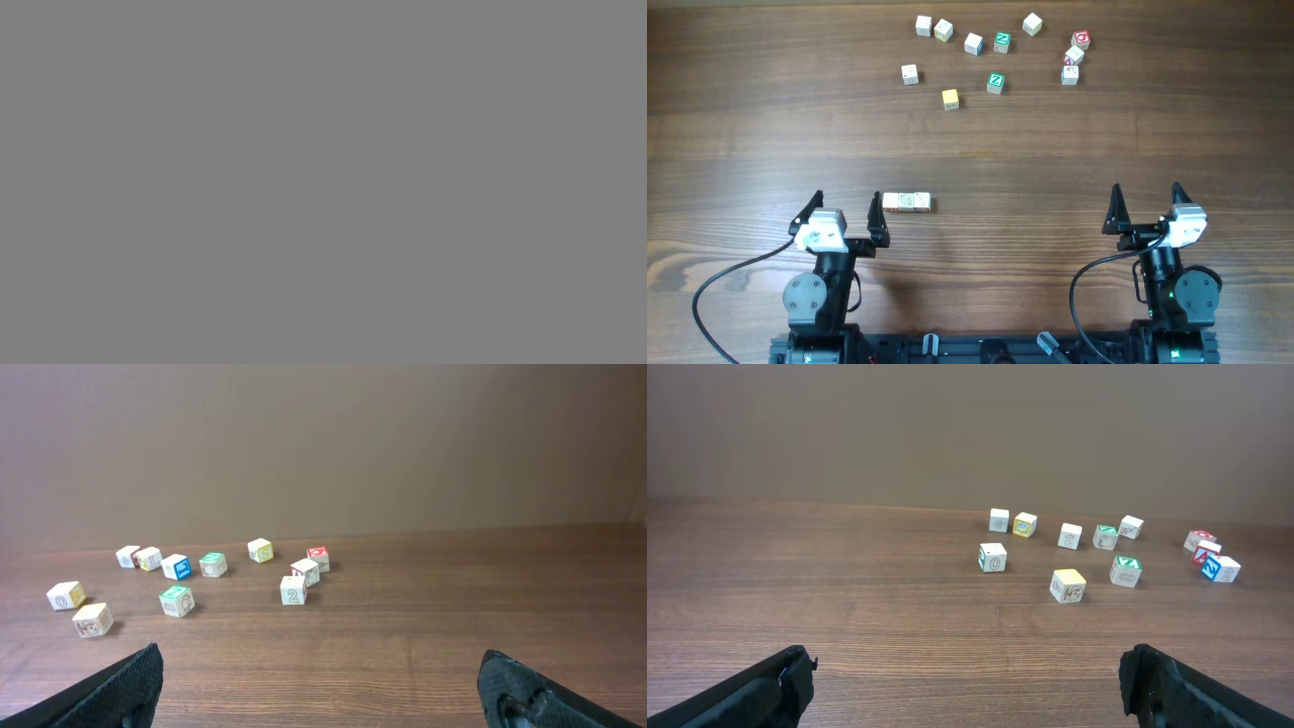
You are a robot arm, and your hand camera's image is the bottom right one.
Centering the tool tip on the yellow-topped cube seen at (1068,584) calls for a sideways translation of one hundred sixteen millimetres to the right.
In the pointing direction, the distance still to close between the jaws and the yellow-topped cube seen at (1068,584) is two hundred sixty-two millimetres.
